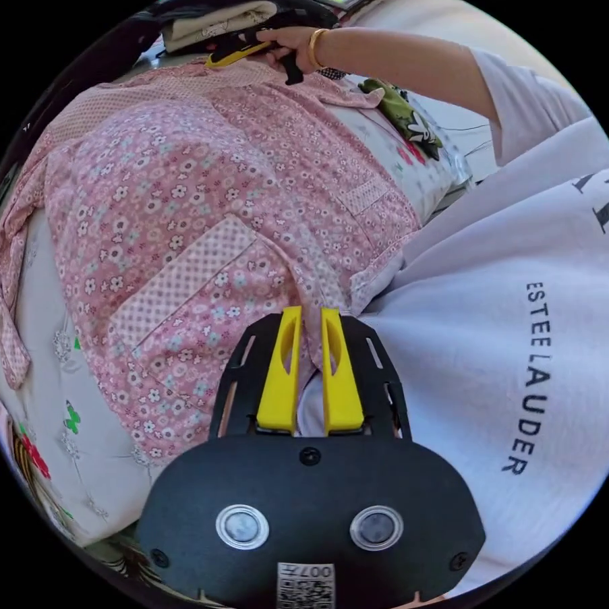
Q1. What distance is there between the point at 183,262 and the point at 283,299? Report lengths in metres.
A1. 0.10m

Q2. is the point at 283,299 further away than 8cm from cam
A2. yes

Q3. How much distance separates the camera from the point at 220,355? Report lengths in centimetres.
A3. 15cm

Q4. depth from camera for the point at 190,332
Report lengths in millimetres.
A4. 144mm

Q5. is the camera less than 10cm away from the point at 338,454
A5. yes

